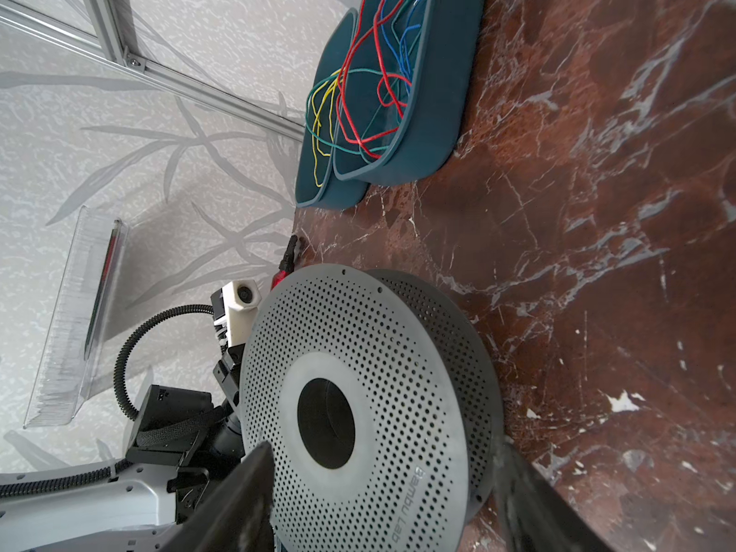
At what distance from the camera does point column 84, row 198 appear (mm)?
648mm
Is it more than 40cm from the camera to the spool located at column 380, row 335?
no
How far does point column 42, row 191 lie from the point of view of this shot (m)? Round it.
0.62m
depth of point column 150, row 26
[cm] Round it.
58cm
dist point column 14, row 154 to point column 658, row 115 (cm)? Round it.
93cm
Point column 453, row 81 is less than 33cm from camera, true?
yes
